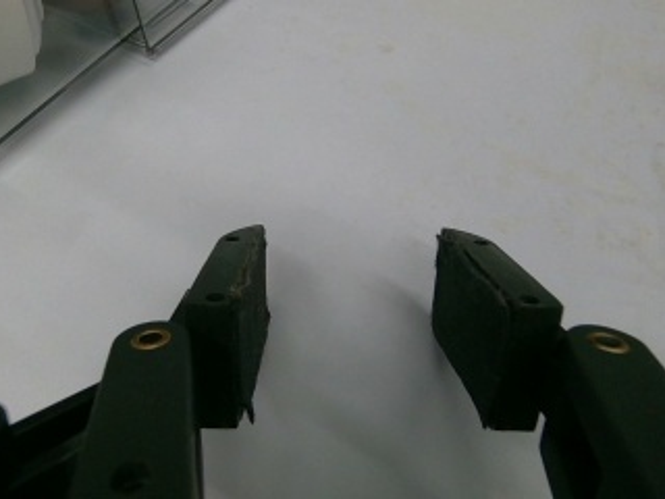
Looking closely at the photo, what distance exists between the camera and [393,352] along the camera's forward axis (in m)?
0.108

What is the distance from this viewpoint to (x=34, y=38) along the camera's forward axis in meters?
0.122

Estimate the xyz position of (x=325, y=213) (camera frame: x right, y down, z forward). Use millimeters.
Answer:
(-2, -10, 127)

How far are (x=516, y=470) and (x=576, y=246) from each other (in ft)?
0.207

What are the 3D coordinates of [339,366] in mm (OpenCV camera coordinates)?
(2, 27, 105)

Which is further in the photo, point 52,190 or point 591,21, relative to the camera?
point 591,21

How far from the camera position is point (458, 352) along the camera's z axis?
86 mm

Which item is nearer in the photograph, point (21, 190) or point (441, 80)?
point (21, 190)

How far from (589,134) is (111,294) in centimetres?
15.3

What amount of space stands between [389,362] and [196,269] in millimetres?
54

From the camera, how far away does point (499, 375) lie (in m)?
0.071

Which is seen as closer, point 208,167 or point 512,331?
point 512,331

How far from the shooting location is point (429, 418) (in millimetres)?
101

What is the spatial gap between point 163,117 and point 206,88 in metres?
0.019

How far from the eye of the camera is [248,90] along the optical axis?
15.0 centimetres

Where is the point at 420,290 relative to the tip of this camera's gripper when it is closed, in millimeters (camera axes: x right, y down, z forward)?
(18, 4, 4)

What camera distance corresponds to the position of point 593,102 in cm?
15.8

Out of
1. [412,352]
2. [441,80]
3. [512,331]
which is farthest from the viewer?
[441,80]

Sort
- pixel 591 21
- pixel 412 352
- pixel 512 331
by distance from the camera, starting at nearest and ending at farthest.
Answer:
pixel 512 331, pixel 412 352, pixel 591 21

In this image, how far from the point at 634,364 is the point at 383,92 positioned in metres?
0.118

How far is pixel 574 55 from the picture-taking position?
172 millimetres

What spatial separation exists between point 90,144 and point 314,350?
9.3cm

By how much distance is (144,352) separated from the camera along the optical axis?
62 mm

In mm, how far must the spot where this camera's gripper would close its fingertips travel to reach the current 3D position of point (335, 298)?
7

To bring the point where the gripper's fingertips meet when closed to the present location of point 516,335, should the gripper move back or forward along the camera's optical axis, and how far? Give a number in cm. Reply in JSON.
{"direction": "back", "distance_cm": 4.4}

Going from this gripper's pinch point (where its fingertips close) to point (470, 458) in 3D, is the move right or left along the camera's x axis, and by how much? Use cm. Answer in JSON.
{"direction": "right", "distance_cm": 2.5}

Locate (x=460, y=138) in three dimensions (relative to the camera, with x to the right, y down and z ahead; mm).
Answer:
(41, -35, 145)
